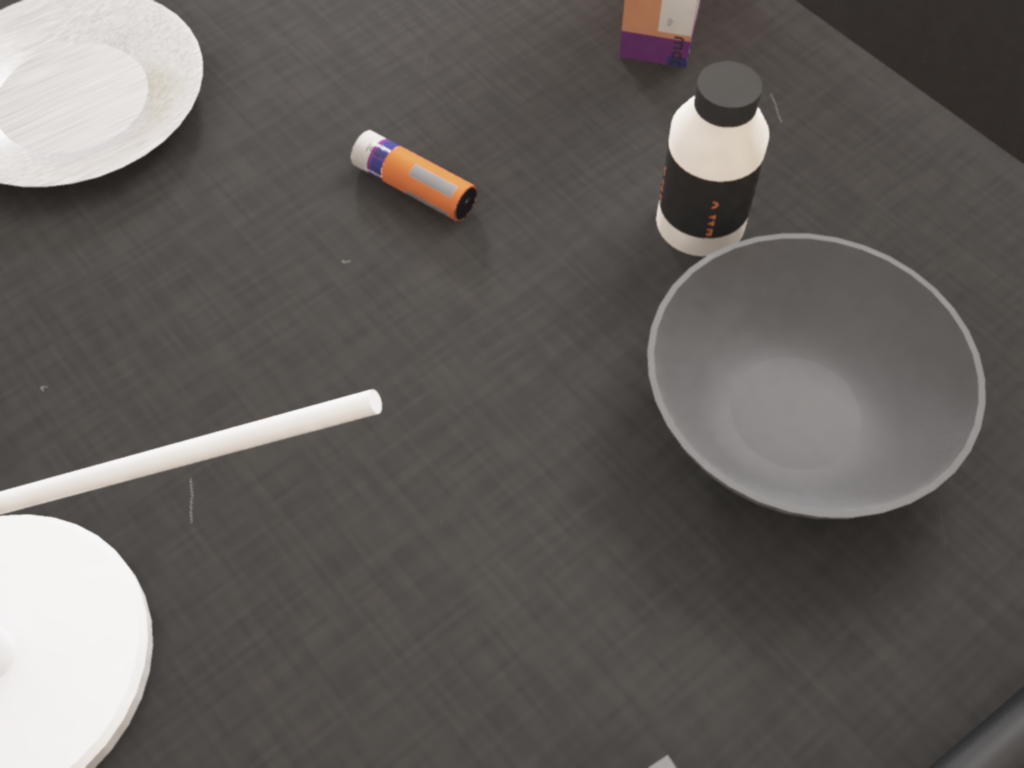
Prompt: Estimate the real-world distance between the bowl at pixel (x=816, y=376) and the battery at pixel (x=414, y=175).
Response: 233 mm

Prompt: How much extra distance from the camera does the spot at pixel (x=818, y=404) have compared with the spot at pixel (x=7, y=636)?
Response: 77 mm

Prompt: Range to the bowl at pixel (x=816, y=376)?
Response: 570 mm

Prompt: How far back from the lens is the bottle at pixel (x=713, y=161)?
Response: 553 mm

